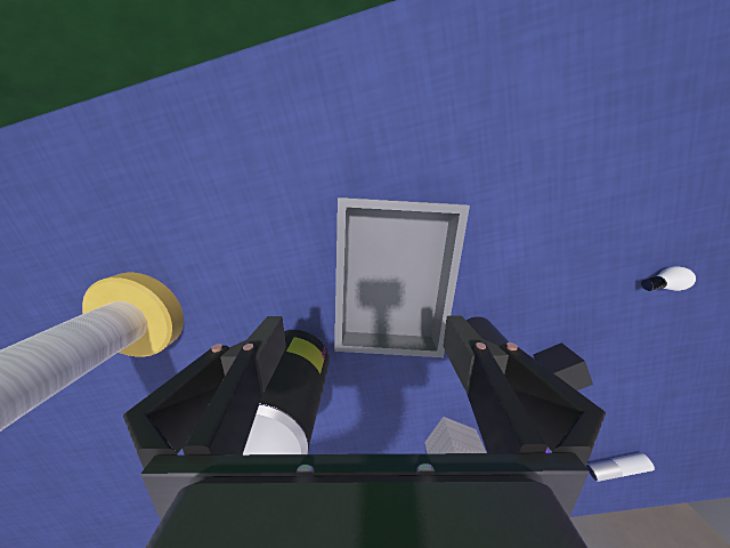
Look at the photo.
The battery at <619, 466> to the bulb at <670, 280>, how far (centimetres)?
24.4
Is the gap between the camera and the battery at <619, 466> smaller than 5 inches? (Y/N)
N.
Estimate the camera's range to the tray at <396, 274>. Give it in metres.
0.253
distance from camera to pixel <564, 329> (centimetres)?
27.1
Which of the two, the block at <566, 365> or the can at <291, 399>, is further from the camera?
block
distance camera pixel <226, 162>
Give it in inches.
9.0
